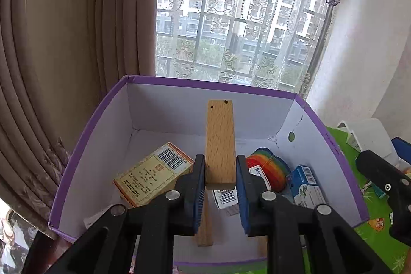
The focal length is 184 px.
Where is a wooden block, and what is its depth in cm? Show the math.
Pixel: (220, 143)
Edge pixels: (205, 145), (234, 145)
Size in pixels = 234 - 205 = 29 px
Actual size ≈ 1.9 cm
Depth = focal length * actual size / size in pixels = 184 * 1.9 / 29 = 12.1 cm
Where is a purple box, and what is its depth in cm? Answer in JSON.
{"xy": [317, 121], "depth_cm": 24.7}
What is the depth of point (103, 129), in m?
0.198
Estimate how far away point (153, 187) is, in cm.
18.8
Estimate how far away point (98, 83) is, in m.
0.705
